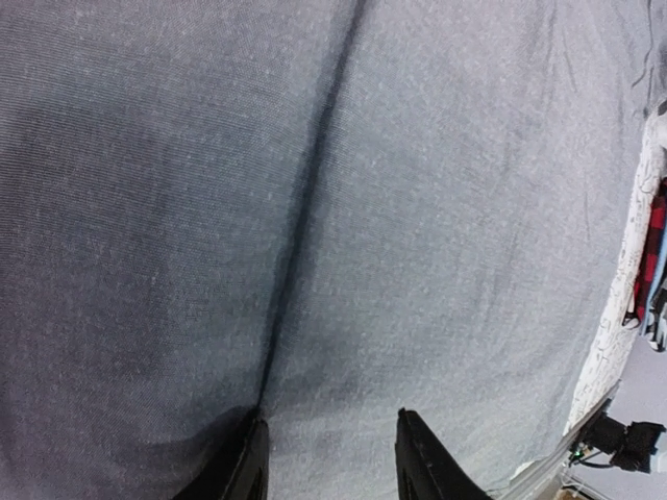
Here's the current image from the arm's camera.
Find which of the spot at pixel (x=320, y=59) and the spot at pixel (x=451, y=182) lies farther from the camera. -> spot at pixel (x=451, y=182)
What's the distance to the spot at pixel (x=534, y=129) from the camera position, in inches? Leave out the unit. -> 5.5
What's the depth of the spot at pixel (x=219, y=233) in this frame, in inches? Leave out the unit. -> 3.1
What depth would a depth sensor at the camera report for the spot at pixel (x=300, y=243), in inches? Leave out the unit. -> 3.6
In this picture, how far from the camera is the spot at pixel (x=409, y=335), in inches? Leave out the unit. -> 4.8
From the camera, how far is the spot at pixel (x=619, y=269), in inches? Leave out the unit. -> 11.1
In three-dimensional space, how far apart are the spot at pixel (x=534, y=129) and the spot at pixel (x=300, y=243), in inches? Leave out the unit. -> 4.9
Give an estimate of the distance between the spot at pixel (x=619, y=269) and the spot at pixel (x=219, y=233). Measure in inches. Leave out the unit. -> 15.1
